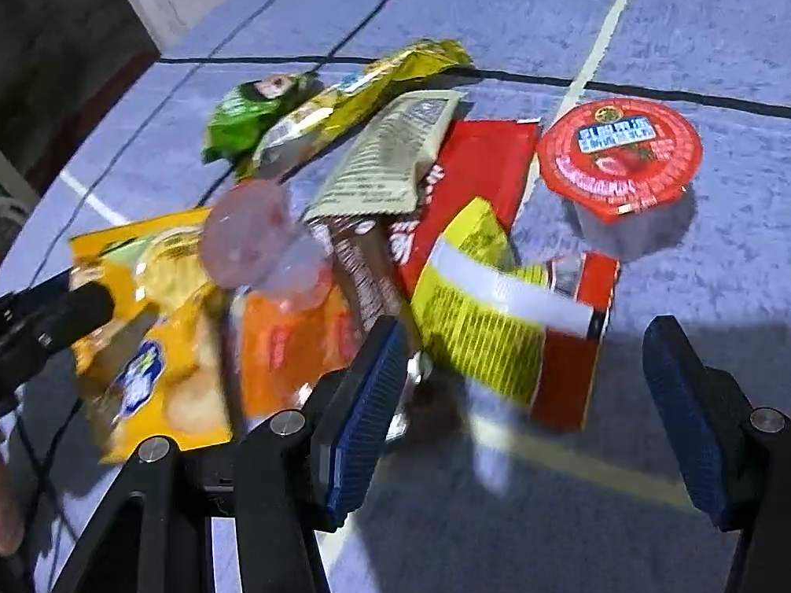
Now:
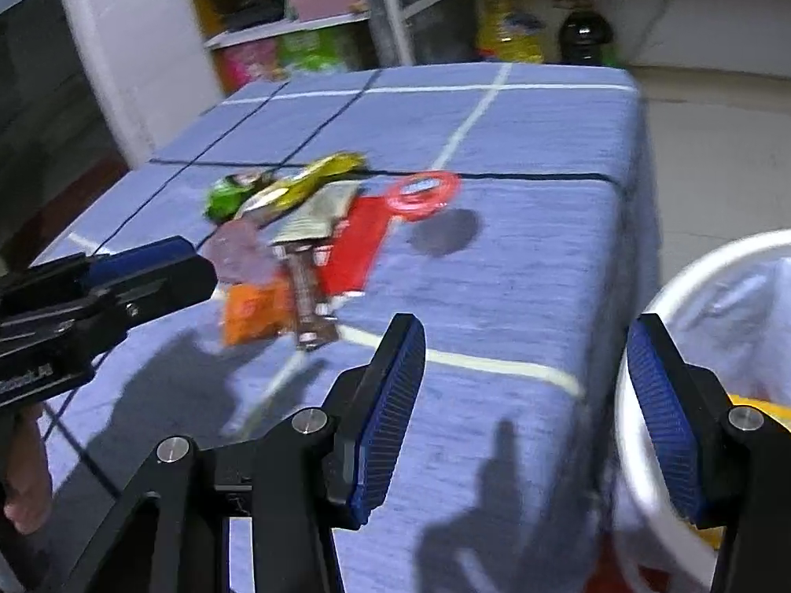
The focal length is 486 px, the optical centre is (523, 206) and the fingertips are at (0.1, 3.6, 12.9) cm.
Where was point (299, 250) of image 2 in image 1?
[360, 232]
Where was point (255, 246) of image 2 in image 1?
[283, 217]
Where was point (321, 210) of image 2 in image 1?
[396, 151]
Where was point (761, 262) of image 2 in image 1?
out of view
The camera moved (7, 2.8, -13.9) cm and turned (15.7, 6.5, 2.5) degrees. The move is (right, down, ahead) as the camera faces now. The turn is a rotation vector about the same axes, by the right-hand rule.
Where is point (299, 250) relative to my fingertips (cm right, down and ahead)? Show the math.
Match in image 1: (360, 232)
Lens distortion: large, but it has little effect on this depth
With the camera's turn undone = (360, 232) rotated by (-15.7, -6.5, -2.5) degrees = (288, 385)
Disparity in y = 385 − 250 = 135 px
Pixels from centre = 385 − 206 = 179 px
Depth = (focal length × move down − pixels from centre × move ahead) ÷ disparity = (486 × 2.8 − 179 × (-13.9)) ÷ 135 = (1360.8 − (-2488.1)) ÷ 135 = 3848.9 ÷ 135 = 28.5 cm
Right of the camera ≈ -14.2 cm
Down from the camera ≈ 2.8 cm
Offset = (right, down, depth) − fingertips = (-14.2, 2.8, 28.5) − (0.1, 3.6, 12.9) = (-14.3, -0.8, 15.6) cm
Would closing now pinch that exact spot? no
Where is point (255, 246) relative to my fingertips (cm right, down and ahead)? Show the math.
Match in image 1: (283, 217)
Lens distortion: large, but it has little effect on this depth
With the camera's turn undone = (283, 217) rotated by (-15.7, -6.5, -2.5) degrees = (199, 374)
Disparity in y = 374 − 246 = 128 px
Pixels from centre = 374 − 206 = 168 px
Depth = (focal length × move down − pixels from centre × move ahead) ÷ disparity = (486 × 2.8 − 168 × (-13.9)) ÷ 128 = (1360.8 − (-2335.2)) ÷ 128 = 3696 ÷ 128 = 28.9 cm
Right of the camera ≈ -18.0 cm
Down from the camera ≈ 2.7 cm
Offset = (right, down, depth) − fingertips = (-18.0, 2.7, 28.9) − (0.1, 3.6, 12.9) = (-18.1, -0.9, 16.0) cm
Would closing now pinch that exact spot? no
